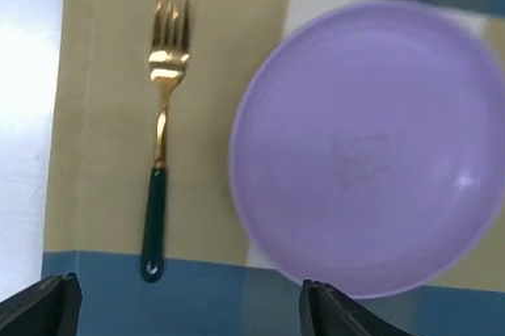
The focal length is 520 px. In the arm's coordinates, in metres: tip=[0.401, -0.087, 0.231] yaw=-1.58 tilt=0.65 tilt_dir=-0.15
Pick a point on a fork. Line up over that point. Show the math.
Fork: pixel (171, 25)
Going straight down, the gripper lands at: (168, 183)
Error right in the picture: about 0.004 m
Error up in the picture: about 0.103 m
Picture right, in the arm's axes = (cos(yaw), sin(yaw)) = (cos(-1.58), sin(-1.58)) = (-0.009, -1.000)
Picture up, in the arm's axes = (-sin(yaw), cos(yaw)) = (1.000, -0.009)
Move = error right * picture right + error up * picture up = 0.004 * (-0.009, -1.000) + 0.103 * (1.000, -0.009) = (0.103, -0.005) m
Target = tip + move = (0.401, -0.087) + (0.103, -0.005) = (0.504, -0.092) m
Length of the move = sqrt(0.103^2 + (-0.005)^2) = 0.103 m
Lined up to begin with (within 0.02 m)? 0.103 >= 0.02, so no
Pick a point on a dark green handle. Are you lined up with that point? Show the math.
Dark green handle: pixel (156, 202)
Going straight down, the gripper lands at: (168, 183)
Error right in the picture: about -0.008 m
Error up in the picture: about -0.013 m
Picture right, in the arm's axes = (cos(yaw), sin(yaw)) = (cos(-1.58), sin(-1.58)) = (-0.009, -1.000)
Picture up, in the arm's axes = (-sin(yaw), cos(yaw)) = (1.000, -0.009)
Move = error right * picture right + error up * picture up = -0.008 * (-0.009, -1.000) + (-0.013) * (1.000, -0.009) = (-0.013, 0.008) m
Target = tip + move = (0.401, -0.087) + (-0.013, 0.008) = (0.388, -0.079) m
Length of the move = sqrt((-0.013)^2 + 0.008^2) = 0.015 m
Lined up (within 0.02 m)? 0.015 < 0.02, so yes
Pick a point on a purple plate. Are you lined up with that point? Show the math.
Purple plate: pixel (374, 137)
Going straight down, the gripper lands at: (168, 183)
Error right in the picture: about 0.145 m
Error up in the picture: about 0.031 m
Picture right, in the arm's axes = (cos(yaw), sin(yaw)) = (cos(-1.58), sin(-1.58)) = (-0.009, -1.000)
Picture up, in the arm's axes = (-sin(yaw), cos(yaw)) = (1.000, -0.009)
Move = error right * picture right + error up * picture up = 0.145 * (-0.009, -1.000) + 0.031 * (1.000, -0.009) = (0.030, -0.145) m
Target = tip + move = (0.401, -0.087) + (0.030, -0.145) = (0.431, -0.232) m
Length of the move = sqrt(0.030^2 + (-0.145)^2) = 0.148 m
Lined up (within 0.02 m)? 0.148 >= 0.02, so no
